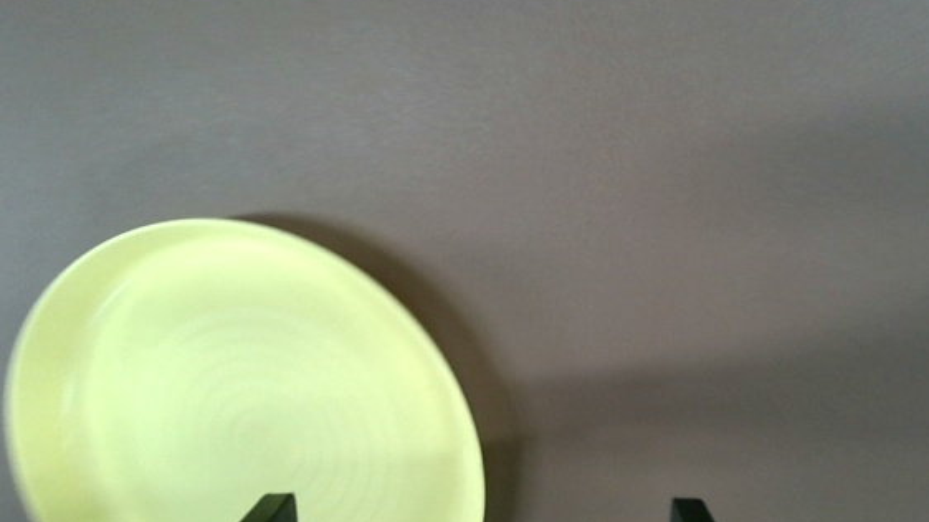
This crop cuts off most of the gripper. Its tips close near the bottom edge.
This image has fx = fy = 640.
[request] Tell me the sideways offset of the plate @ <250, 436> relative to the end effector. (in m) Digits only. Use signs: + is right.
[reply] -0.097
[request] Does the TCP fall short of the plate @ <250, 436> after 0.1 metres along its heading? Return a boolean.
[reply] False
